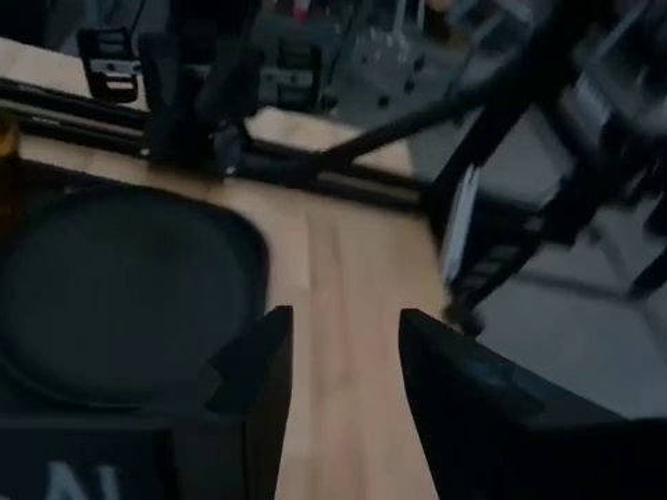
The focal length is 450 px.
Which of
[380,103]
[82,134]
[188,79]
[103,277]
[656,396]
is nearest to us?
[188,79]

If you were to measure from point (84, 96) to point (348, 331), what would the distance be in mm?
466

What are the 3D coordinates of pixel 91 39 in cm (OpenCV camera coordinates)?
(-18.0, -15.6, 32.3)

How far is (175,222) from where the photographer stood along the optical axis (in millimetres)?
497

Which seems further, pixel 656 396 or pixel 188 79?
pixel 656 396

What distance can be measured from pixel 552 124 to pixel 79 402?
2.605ft

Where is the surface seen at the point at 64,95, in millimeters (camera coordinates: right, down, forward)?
(-355, -204, 574)

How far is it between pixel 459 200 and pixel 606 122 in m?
0.269

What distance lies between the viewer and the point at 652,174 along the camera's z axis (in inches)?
24.39

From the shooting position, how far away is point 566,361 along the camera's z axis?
1.715m

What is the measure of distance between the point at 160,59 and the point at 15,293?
25.2cm

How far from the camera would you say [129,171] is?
1.771ft

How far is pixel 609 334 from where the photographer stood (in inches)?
75.19

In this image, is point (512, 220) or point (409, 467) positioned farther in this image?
point (512, 220)

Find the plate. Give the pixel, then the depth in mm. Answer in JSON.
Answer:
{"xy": [121, 300], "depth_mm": 425}

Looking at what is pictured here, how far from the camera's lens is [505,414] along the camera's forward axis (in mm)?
62

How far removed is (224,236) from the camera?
0.510 metres

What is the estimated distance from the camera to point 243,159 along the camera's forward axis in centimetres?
59.9
